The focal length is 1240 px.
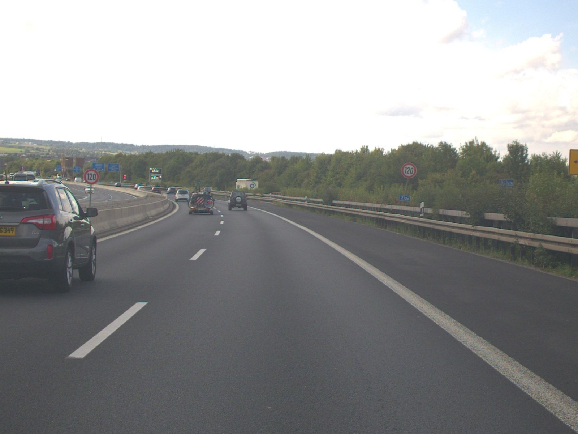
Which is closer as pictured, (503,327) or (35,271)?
(503,327)

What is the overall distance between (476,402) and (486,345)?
3.44m

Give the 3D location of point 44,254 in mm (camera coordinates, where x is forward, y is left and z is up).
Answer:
(16478, 3249, -488)

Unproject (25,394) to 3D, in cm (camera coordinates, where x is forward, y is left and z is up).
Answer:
(951, 202, -135)

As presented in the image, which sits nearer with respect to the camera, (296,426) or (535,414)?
(296,426)

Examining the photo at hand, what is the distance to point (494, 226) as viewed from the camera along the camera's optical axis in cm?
3745

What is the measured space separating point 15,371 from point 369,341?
4.03m

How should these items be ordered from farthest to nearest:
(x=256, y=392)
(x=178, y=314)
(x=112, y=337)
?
(x=178, y=314), (x=112, y=337), (x=256, y=392)

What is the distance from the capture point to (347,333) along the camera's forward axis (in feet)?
45.2

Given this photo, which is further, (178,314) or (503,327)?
(178,314)

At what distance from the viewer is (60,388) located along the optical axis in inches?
390

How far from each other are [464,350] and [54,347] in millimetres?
4134

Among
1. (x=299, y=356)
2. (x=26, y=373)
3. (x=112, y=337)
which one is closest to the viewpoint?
(x=26, y=373)

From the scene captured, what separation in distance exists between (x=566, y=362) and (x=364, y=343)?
7.24ft

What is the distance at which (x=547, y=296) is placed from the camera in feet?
63.7

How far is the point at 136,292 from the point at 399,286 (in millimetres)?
4604

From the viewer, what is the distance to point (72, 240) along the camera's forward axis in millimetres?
17971

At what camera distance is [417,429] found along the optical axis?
8.15 m

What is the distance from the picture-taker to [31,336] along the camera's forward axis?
13433 millimetres

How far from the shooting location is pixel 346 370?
35.9 feet

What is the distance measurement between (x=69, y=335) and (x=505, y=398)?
18.7ft

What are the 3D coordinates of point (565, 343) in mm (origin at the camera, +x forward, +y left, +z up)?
(13098, -2927, -1327)

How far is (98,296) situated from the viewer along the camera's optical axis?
18736mm
